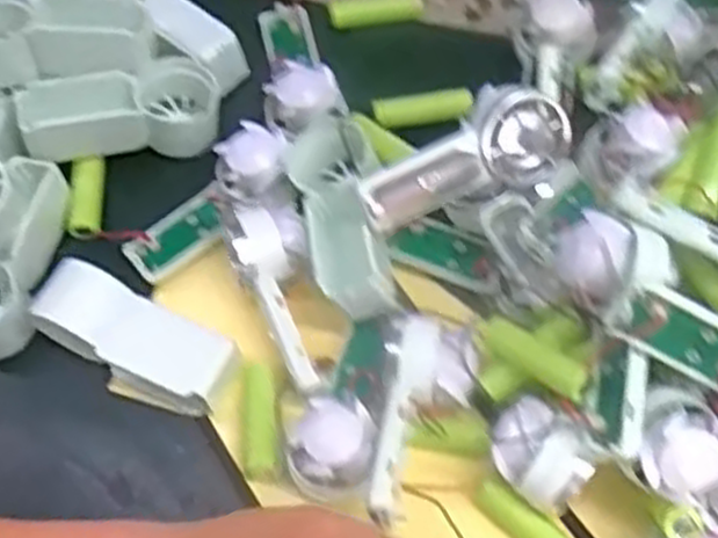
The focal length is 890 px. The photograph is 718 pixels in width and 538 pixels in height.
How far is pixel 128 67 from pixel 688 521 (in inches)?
12.76

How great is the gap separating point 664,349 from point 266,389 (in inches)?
6.78

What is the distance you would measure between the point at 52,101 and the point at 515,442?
265mm

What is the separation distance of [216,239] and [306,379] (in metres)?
0.093

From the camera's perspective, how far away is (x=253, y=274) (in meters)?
0.399

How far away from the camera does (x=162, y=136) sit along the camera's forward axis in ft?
1.480

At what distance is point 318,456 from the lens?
1.154ft

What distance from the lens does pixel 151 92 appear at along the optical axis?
0.455m

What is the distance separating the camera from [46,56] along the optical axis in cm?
43.6

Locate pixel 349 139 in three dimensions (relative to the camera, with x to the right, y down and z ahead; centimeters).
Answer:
(-0.4, -6.2, 42.9)

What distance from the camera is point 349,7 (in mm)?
486

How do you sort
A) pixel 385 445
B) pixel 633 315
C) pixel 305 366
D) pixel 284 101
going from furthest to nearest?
pixel 284 101 > pixel 305 366 > pixel 385 445 > pixel 633 315

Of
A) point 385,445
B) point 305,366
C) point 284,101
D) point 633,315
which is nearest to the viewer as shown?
point 633,315

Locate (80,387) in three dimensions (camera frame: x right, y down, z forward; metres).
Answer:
(-0.129, 0.055, 0.415)

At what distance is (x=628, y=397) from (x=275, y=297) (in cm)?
15.8

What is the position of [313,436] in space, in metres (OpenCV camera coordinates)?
(-0.018, 0.067, 0.354)

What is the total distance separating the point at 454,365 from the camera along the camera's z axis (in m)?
0.367

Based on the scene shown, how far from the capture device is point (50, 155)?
0.436 meters

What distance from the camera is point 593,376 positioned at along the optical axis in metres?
0.335

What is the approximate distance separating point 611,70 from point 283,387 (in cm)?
21.0

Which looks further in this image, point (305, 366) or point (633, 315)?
point (305, 366)

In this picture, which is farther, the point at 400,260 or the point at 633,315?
the point at 400,260

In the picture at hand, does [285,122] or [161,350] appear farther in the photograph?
[285,122]
